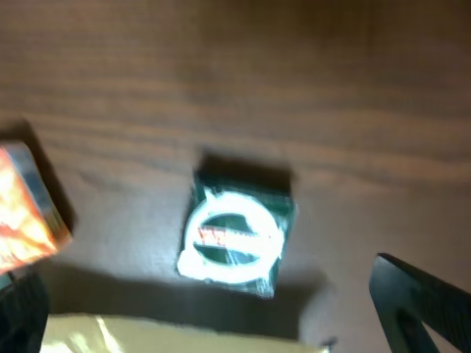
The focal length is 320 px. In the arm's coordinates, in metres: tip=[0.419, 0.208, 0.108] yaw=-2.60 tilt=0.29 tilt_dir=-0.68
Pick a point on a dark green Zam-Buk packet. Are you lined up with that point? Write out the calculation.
Dark green Zam-Buk packet: pixel (241, 217)
Spot straight below the gripper: (215, 213)
Offset right in the image ≈ 0.015 m
Offset up in the image ≈ -0.002 m
Image right, in the arm's axes = (cos(yaw), sin(yaw)) = (cos(-2.60), sin(-2.60)) = (-0.857, -0.516)
Image up, in the arm's axes = (-sin(yaw), cos(yaw)) = (0.516, -0.857)
Move = offset right * image right + offset up * image up = 0.015 * (-0.857, -0.516) + (-0.002) * (0.516, -0.857) = (-0.014, -0.006) m
New position = tip + move = (0.419, 0.208) + (-0.014, -0.006) = (0.405, 0.202) m
Length of the move = sqrt((-0.014)^2 + (-0.006)^2) = 0.015 m
Lined up (within 0.02 m)? 0.015 < 0.02, so yes
